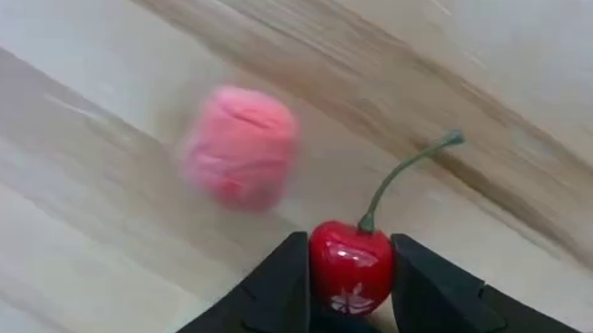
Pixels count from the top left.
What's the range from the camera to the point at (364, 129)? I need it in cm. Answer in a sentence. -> It's 11.7 cm away.
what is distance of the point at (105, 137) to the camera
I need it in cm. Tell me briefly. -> Looks like 13.2 cm.
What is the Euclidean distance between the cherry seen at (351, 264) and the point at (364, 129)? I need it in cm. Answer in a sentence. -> It's about 4.1 cm.
